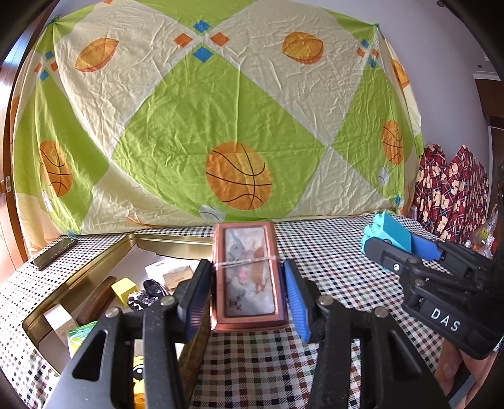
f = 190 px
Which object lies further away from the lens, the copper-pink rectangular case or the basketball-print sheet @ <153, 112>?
basketball-print sheet
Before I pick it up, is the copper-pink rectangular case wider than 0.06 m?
no
